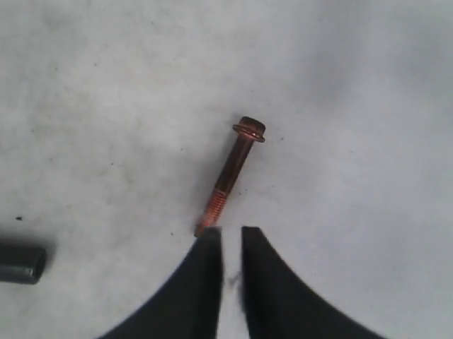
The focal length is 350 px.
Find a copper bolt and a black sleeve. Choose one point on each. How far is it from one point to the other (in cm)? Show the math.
Copper bolt: at (234, 174), depth ≈ 19.6 cm
Black sleeve: at (20, 263), depth ≈ 16.8 cm
Offset in the image plane ≈ 11.1 cm
Depth offset = 19.6 − 16.8 = 2.8 cm
Straight-line distance = √(offset in the image plane² + depth offset²) = √(11.1² + 2.8²) = 11.4 cm
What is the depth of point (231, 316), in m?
0.198
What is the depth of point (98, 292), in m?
0.185
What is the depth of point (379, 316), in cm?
21.5
